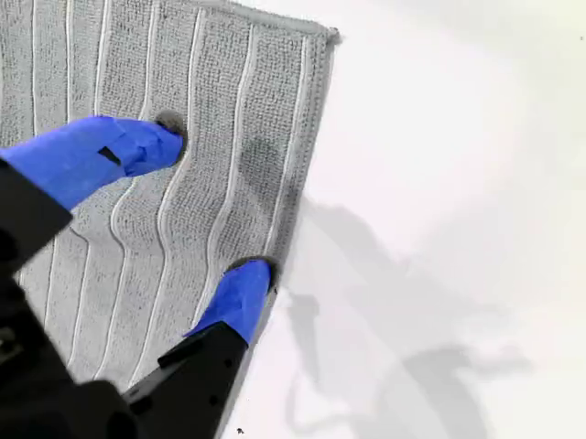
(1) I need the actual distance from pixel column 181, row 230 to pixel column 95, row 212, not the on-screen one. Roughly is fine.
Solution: I'd say 5 centimetres.
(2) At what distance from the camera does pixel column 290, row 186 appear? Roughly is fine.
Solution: About 16 centimetres from the camera.
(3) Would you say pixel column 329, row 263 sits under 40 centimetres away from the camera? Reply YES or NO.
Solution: YES
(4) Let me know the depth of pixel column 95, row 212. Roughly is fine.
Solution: Pixel column 95, row 212 sits about 19 centimetres away.
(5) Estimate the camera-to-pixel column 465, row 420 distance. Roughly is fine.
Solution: Roughly 17 centimetres from the viewpoint.
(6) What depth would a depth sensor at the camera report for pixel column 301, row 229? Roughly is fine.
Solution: The camera is 17 centimetres from pixel column 301, row 229.
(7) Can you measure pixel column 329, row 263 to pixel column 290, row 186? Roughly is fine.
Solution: approx 4 centimetres
